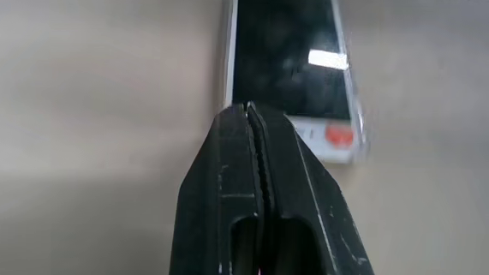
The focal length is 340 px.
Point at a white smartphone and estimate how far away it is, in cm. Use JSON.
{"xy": [286, 56], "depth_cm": 16.2}
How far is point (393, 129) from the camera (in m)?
0.15
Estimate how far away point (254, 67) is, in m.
0.16
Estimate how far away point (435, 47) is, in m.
0.18
